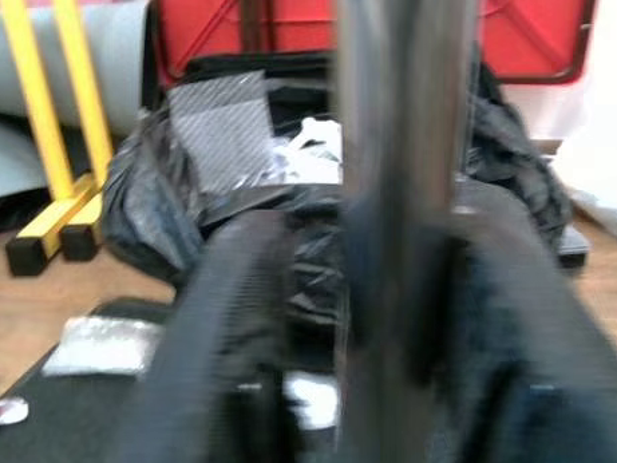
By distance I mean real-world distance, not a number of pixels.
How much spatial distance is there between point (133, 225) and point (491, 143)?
41.0 centimetres

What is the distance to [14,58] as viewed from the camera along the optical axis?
3.072 feet

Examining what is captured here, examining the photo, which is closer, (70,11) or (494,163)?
(494,163)

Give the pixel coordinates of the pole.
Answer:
[402,158]

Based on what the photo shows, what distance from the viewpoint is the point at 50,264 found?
926mm

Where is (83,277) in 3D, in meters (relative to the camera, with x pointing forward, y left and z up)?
(0.887, 0.368, -0.075)

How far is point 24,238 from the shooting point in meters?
0.889

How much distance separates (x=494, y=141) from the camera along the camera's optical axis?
0.628 meters

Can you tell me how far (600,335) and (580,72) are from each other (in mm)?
1088

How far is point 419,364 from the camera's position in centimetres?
8.4

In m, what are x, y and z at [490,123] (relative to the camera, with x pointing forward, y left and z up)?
(0.646, -0.216, 0.129)

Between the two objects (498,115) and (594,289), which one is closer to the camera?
(498,115)

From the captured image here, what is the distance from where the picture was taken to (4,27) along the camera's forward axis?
3.091 feet

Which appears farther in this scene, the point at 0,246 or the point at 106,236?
the point at 0,246

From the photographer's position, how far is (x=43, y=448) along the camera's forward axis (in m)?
0.577

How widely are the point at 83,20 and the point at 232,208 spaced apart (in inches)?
25.34

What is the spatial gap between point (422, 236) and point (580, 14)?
108.6 centimetres

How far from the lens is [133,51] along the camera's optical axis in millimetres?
977
